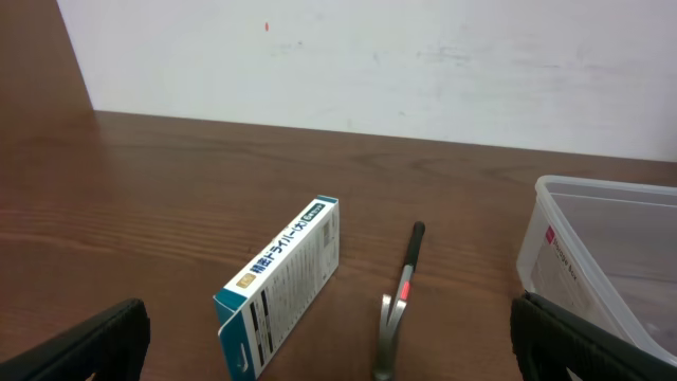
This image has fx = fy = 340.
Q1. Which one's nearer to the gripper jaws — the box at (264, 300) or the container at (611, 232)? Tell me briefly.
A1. I'd say the box.

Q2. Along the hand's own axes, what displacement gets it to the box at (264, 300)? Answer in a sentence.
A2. You'd move 4.9 cm to the left, 9.2 cm down and 10.1 cm forward.

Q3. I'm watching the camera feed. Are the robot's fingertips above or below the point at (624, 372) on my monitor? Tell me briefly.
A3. In the image, the robot's fingertips are above the point at (624, 372).

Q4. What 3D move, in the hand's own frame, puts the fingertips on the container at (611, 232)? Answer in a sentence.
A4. Shift 24.9 cm to the right, 9.9 cm down and 19.3 cm forward.

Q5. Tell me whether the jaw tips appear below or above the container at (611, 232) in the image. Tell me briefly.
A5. In the image, the jaw tips are below the container at (611, 232).

